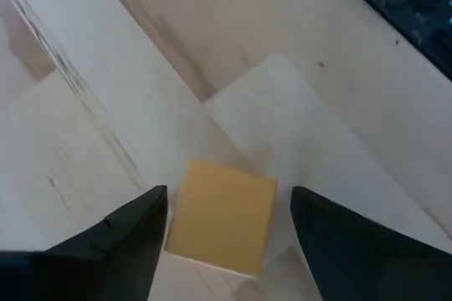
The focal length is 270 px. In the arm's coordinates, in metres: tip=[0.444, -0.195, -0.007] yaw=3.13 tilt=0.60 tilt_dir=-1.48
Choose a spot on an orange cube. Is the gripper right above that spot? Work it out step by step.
Orange cube: at (220, 218)
Going straight down, the gripper lands at: (234, 200)
Offset right in the image ≈ -0.005 m
Offset up in the image ≈ -0.008 m
Image right, in the arm's axes = (cos(yaw), sin(yaw)) = (cos(3.13), sin(3.13)) = (-1.000, 0.012)
Image up, in the arm's axes = (-sin(yaw), cos(yaw)) = (-0.012, -1.000)
Move = offset right × image right + offset up × image up = -0.005 × (-1.000, 0.012) + (-0.008) × (-0.012, -1.000) = (0.005, 0.008) m
New position = tip + move = (0.444, -0.195) + (0.005, 0.008) = (0.449, -0.187) m
Distance to move = √(0.005² + 0.008²) = 0.009 m
Lined up (within 0.02 m)? 0.009 < 0.02, so yes
